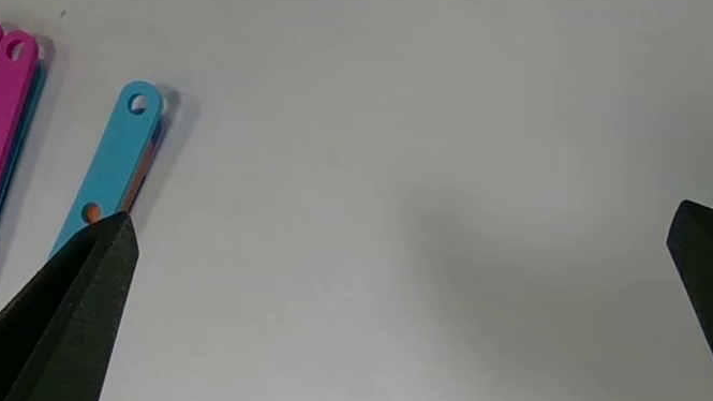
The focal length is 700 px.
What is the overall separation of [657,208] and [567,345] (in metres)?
0.06

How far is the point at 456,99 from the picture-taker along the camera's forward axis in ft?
0.93

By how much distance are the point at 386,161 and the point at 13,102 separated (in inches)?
6.66

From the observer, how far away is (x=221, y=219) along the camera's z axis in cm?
29.1

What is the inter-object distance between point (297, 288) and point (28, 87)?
15.6cm

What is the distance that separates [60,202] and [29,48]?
0.07 metres

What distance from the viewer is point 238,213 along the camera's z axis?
0.29 m

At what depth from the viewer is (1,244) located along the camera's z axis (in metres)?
0.31

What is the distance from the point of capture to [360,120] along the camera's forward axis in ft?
0.94

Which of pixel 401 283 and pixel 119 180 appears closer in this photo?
pixel 401 283

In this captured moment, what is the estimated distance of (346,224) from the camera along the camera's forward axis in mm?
279

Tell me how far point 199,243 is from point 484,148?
0.12m

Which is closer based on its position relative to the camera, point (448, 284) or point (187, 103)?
point (448, 284)

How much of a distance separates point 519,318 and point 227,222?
0.12m

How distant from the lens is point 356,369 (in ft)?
0.87

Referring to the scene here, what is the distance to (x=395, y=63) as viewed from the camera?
29.1 cm

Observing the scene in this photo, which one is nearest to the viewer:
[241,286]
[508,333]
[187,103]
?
[508,333]

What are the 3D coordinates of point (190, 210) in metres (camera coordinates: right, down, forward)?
(-0.070, 0.005, 0.295)

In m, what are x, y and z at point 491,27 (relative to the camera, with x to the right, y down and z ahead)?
(0.054, -0.069, 0.286)

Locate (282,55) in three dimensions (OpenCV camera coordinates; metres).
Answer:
(-0.032, -0.061, 0.302)

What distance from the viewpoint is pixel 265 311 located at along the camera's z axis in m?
0.28

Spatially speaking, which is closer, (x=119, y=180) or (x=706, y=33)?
(x=706, y=33)

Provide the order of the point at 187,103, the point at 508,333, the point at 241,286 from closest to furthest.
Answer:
the point at 508,333
the point at 241,286
the point at 187,103
